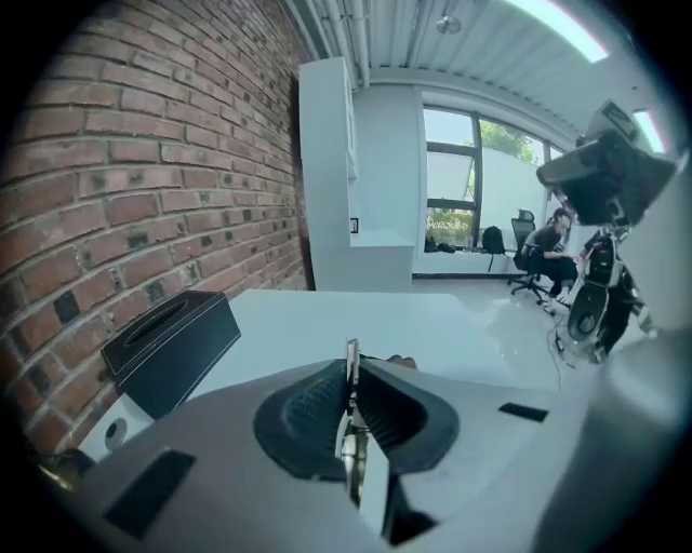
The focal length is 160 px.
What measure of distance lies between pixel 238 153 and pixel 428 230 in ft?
7.908

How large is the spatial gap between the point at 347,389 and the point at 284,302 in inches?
13.04

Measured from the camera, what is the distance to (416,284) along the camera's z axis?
224.1cm

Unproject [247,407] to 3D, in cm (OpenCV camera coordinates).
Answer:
(-4.0, 5.2, 4.8)

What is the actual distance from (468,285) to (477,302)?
1.584ft

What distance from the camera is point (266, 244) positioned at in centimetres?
62.3

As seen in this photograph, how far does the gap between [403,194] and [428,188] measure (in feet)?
1.588

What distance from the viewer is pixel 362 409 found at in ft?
0.291

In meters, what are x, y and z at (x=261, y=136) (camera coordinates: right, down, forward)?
(-0.347, -0.568, 0.492)

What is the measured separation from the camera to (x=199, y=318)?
0.186 metres

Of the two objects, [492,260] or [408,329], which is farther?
[492,260]

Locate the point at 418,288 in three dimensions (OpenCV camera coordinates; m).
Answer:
(0.981, 0.166, 2.116)

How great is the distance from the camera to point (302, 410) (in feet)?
0.204

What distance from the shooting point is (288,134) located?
68.1cm

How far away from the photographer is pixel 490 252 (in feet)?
6.566

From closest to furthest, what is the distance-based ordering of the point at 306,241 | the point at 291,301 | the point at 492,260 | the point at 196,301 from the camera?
the point at 196,301 → the point at 291,301 → the point at 306,241 → the point at 492,260

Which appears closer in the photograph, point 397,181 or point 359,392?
point 359,392

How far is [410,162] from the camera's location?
1724mm

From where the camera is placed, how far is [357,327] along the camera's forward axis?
291mm

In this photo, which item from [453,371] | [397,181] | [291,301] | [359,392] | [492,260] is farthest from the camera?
[492,260]

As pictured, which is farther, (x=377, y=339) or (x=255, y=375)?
(x=377, y=339)

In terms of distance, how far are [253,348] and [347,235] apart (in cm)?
74.3

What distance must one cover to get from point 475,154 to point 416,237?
1.586m
